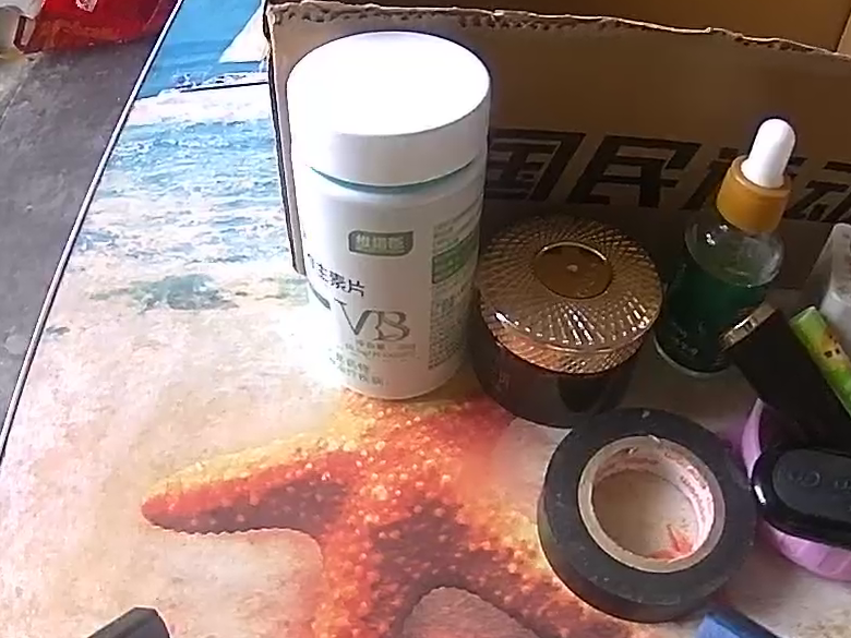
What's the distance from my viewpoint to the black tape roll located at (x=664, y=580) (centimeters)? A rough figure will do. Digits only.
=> 23
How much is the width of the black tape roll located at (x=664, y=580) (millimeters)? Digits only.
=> 66
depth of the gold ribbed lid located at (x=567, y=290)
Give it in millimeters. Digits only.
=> 245
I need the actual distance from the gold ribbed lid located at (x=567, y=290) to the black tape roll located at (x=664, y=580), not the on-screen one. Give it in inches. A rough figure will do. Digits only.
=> 4
